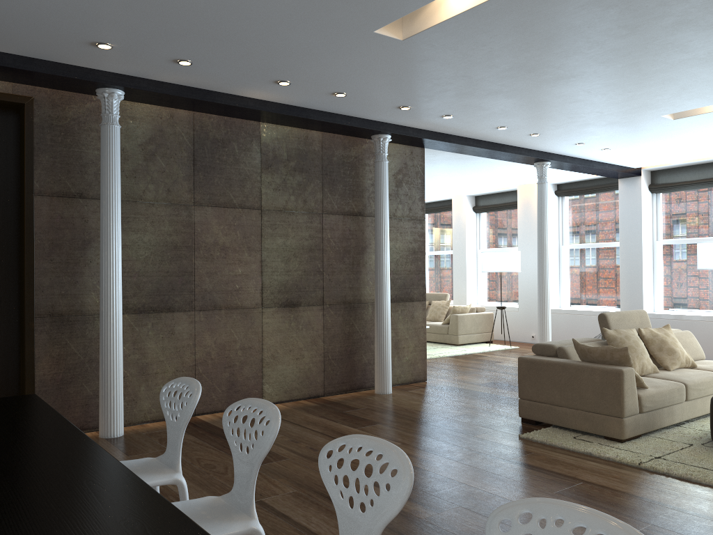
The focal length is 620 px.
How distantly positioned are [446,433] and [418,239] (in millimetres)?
3017

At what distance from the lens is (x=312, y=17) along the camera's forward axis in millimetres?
4000

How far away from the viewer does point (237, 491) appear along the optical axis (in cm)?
242

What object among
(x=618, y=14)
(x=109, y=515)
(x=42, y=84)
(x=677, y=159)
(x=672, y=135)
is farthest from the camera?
(x=677, y=159)

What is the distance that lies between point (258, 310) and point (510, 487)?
3269 millimetres

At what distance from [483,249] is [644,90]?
7588mm

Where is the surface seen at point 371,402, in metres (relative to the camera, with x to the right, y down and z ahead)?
(0.16, 1.40, 6.40)

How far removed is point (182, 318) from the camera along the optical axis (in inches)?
228

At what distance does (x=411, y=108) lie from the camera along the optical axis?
620cm

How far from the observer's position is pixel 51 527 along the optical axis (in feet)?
4.83

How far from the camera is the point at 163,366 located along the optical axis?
5.69 m

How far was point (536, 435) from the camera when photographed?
497 cm

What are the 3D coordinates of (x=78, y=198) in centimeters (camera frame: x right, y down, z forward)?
(-237, -58, 527)

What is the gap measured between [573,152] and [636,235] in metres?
2.41

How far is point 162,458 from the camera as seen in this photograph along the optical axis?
9.79 ft

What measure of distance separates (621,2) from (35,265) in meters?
4.73

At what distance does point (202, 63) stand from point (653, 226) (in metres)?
8.16

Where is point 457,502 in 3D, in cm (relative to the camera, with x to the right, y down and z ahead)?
(59, 137, 359)

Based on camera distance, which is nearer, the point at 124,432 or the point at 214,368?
the point at 124,432

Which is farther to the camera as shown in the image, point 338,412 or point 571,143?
point 571,143

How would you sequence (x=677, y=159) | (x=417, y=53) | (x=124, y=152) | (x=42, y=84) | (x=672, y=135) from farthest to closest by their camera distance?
(x=677, y=159) → (x=672, y=135) → (x=124, y=152) → (x=42, y=84) → (x=417, y=53)

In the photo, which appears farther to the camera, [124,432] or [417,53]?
[124,432]

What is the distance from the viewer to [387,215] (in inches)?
273
